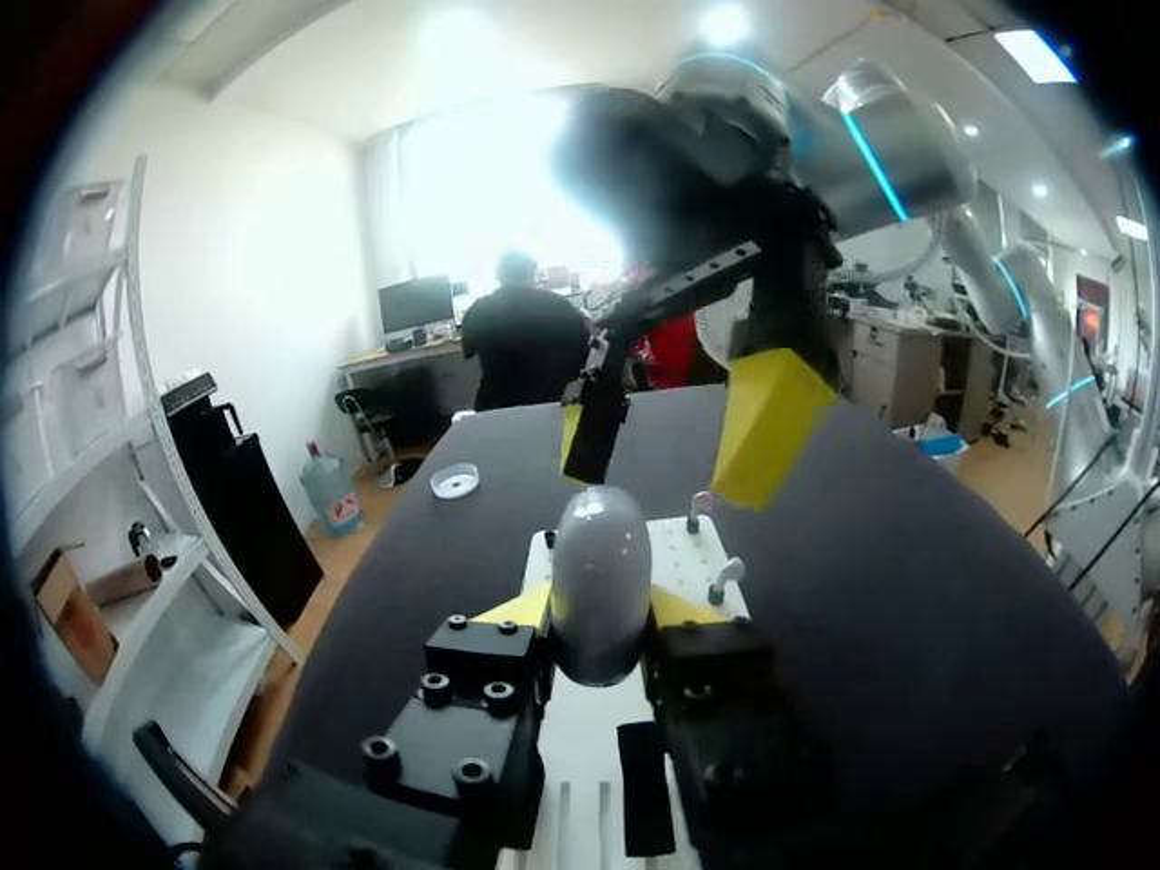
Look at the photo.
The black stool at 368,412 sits 193 centimeters from the camera.
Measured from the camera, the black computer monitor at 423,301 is 226 centimeters away.
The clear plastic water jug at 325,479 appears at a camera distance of 148 centimeters.
